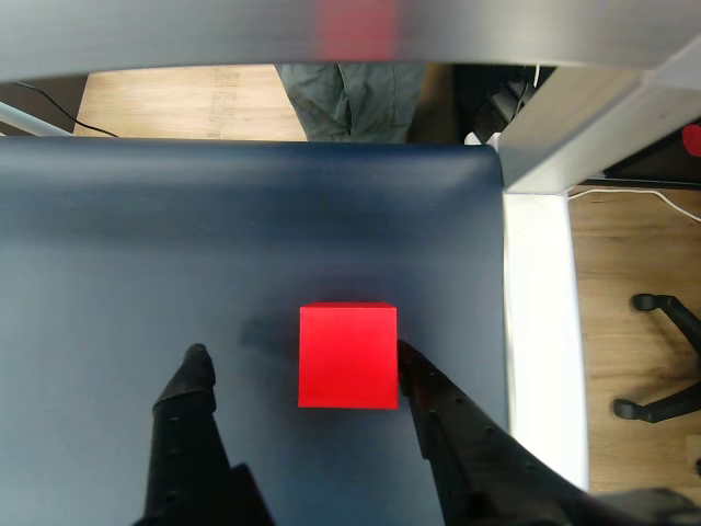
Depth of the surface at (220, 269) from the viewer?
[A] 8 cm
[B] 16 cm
B
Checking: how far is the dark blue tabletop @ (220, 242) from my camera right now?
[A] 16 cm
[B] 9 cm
A
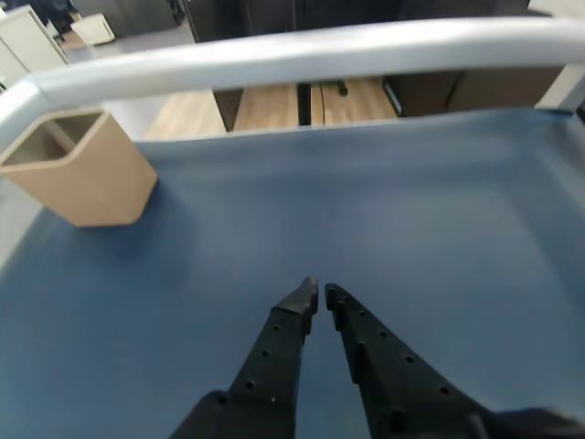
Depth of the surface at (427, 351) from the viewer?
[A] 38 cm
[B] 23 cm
B
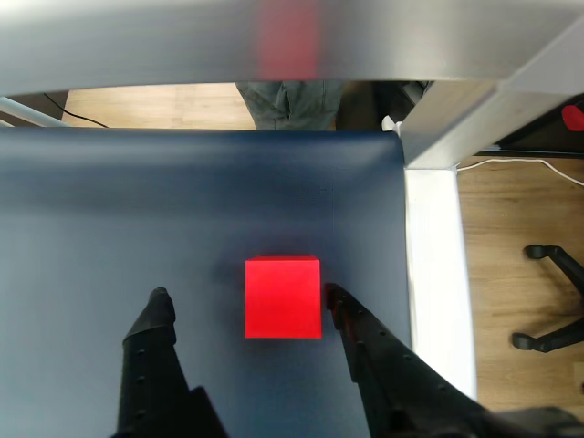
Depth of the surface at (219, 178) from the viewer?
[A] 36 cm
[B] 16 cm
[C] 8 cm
B
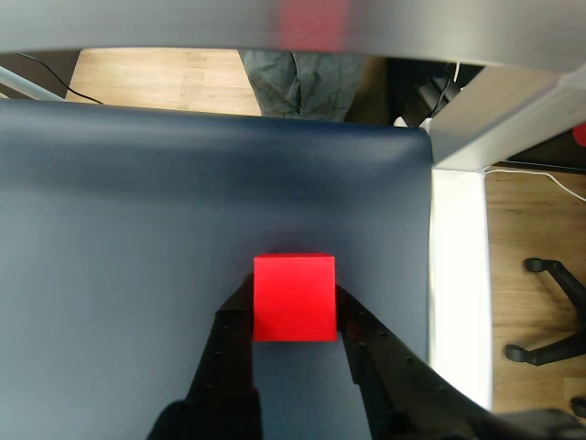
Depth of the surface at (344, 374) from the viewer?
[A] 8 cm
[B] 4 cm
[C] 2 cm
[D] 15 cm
D
